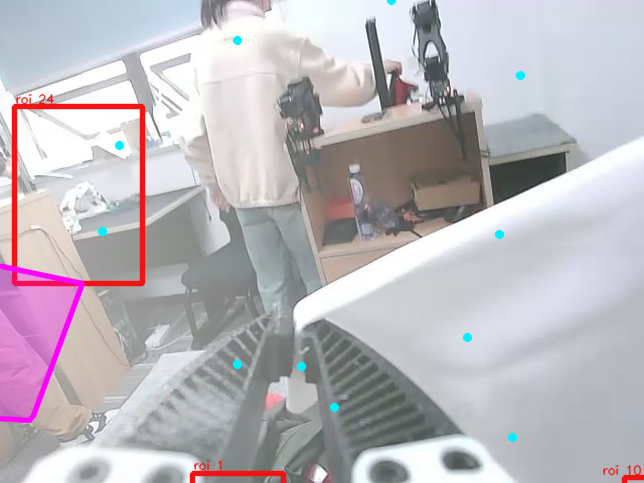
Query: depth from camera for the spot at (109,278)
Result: 243 cm
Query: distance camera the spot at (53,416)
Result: 153 cm
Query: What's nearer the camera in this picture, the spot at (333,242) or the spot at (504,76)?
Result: The spot at (333,242)
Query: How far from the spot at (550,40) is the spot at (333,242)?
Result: 112 cm
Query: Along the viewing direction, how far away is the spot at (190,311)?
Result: 209 cm
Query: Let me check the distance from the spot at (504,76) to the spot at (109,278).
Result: 211 cm
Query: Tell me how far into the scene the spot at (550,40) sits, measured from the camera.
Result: 171 cm
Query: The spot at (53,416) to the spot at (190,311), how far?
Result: 69 cm
